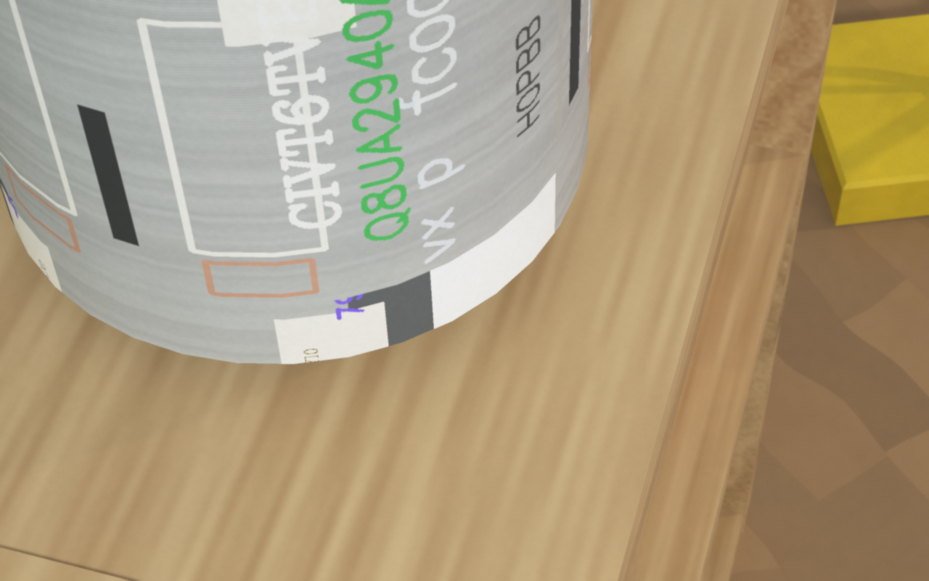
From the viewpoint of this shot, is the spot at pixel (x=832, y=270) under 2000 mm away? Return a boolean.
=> True
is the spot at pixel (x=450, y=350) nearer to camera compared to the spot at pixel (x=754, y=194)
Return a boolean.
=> True
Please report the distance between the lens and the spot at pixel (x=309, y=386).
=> Roughly 256 mm.
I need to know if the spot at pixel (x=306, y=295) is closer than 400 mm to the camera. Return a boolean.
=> True
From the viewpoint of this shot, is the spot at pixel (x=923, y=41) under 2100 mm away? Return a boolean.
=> True
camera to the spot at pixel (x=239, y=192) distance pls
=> Roughly 224 mm.
